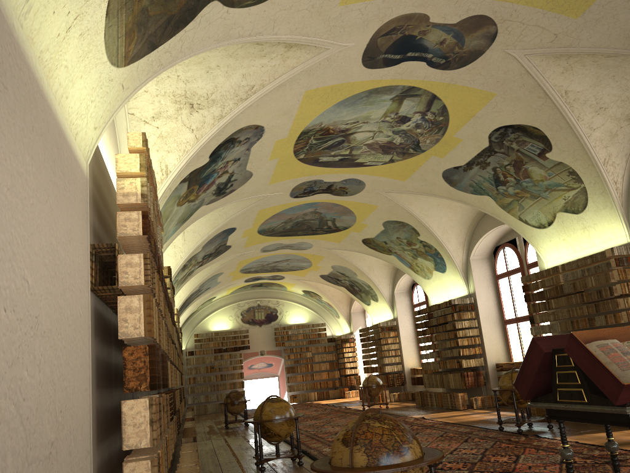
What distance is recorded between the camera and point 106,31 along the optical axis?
16.1 feet

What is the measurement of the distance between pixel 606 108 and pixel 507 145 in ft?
7.79

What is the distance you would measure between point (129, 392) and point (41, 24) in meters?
3.61

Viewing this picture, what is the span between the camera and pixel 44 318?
368 centimetres

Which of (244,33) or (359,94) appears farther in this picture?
(359,94)

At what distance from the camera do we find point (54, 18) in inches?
155

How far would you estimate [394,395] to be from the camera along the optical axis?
85.2 feet

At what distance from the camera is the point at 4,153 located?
3016mm

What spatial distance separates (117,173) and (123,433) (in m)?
2.85

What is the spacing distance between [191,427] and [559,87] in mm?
14377

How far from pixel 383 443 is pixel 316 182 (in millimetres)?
12540

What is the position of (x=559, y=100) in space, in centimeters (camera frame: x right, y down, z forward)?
(510, -307, 1137)

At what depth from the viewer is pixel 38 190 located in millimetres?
3691

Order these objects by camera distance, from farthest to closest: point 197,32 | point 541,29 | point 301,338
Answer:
point 301,338 → point 541,29 → point 197,32

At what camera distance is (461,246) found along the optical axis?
20.0m

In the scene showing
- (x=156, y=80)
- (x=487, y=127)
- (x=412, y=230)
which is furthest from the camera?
(x=412, y=230)

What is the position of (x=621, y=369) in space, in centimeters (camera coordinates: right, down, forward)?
(300, 119, 533)

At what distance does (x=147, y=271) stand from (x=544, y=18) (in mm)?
7913

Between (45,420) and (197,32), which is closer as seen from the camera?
(45,420)

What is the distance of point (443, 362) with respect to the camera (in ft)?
67.3

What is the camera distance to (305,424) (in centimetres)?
1941

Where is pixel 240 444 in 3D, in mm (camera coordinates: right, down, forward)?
(-2163, 5710, 15782)

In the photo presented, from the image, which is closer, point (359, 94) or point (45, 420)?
point (45, 420)
